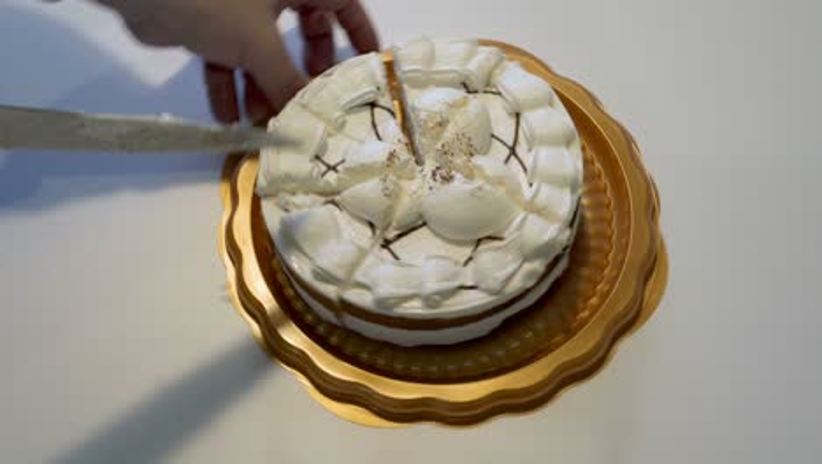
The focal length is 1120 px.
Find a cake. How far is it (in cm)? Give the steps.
Location: (422, 190)
Endpoints: (271, 232), (580, 148)
Span in pixels = √((580 − 271)² + (232 − 148)²) = 320 px
True span ≈ 17.3 cm
Depth = focal length × true span / span in pixels = 1120 × 17.3 / 320 = 60.5 cm
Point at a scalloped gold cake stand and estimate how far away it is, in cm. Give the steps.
Location: (487, 361)
Endpoints: (266, 350), (663, 252)
Span in pixels = √((663 − 266)² + (350 − 252)²) = 409 px
True span ≈ 22.6 cm
Depth = focal length × true span / span in pixels = 1120 × 22.6 / 409 = 61.9 cm
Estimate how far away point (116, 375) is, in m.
0.648
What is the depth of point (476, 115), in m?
0.619
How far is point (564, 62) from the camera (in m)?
0.755
